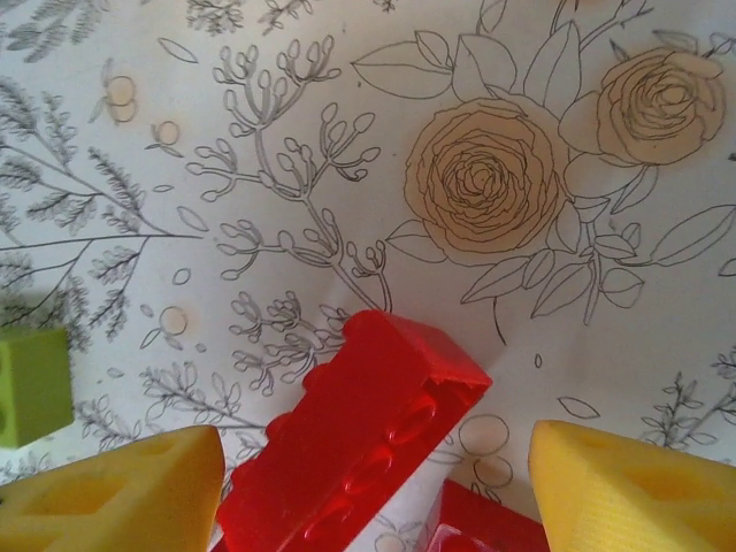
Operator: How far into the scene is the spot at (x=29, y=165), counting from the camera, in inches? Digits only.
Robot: 5.5
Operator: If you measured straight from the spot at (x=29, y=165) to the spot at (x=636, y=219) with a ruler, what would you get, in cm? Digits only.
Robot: 17.5
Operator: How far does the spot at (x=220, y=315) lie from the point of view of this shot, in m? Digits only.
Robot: 0.130
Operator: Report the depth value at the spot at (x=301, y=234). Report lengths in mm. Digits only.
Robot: 122
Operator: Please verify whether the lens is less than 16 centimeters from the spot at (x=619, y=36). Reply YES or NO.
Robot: YES.
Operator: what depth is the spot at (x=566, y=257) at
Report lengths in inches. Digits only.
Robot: 4.2
